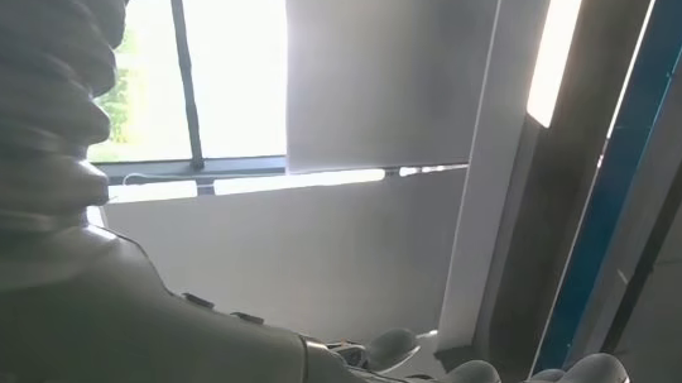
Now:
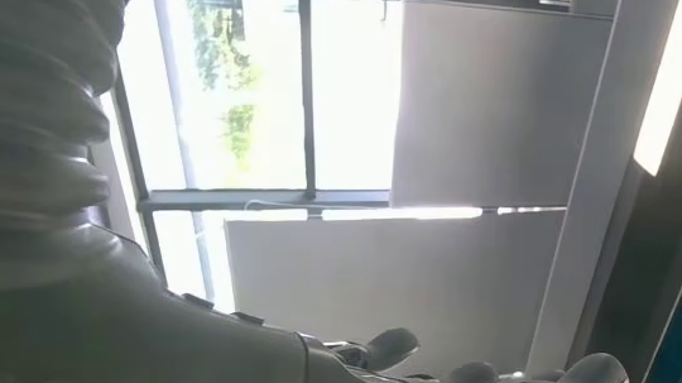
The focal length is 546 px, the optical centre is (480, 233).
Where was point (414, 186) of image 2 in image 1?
[312, 151]
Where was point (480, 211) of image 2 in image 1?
[383, 173]
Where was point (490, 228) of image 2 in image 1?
[394, 190]
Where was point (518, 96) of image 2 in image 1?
[412, 54]
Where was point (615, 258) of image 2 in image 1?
[518, 211]
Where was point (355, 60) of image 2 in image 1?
[235, 18]
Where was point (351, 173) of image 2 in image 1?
[242, 140]
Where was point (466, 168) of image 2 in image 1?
[363, 128]
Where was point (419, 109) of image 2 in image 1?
[310, 69]
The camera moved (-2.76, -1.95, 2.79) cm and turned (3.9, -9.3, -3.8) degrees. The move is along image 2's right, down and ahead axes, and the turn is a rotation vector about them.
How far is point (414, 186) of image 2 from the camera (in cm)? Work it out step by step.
Match in image 1: (312, 151)
Lens distortion: small
With the camera's turn undone = (312, 151) rotated by (-3.9, 9.3, 3.8) degrees = (410, 183)
Shift in x = 410 - 414 = -4 px, too small to triangulate
Estimated depth ≈ 233.1 cm
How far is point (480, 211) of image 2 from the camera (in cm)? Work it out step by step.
Match in image 1: (383, 173)
Lens distortion: small
With the camera's turn undone = (383, 173) rotated by (-3.9, 9.3, 3.8) degrees = (476, 208)
Shift in x = 476 - 480 = -4 px, too small to triangulate
Estimated depth ≈ 244.6 cm
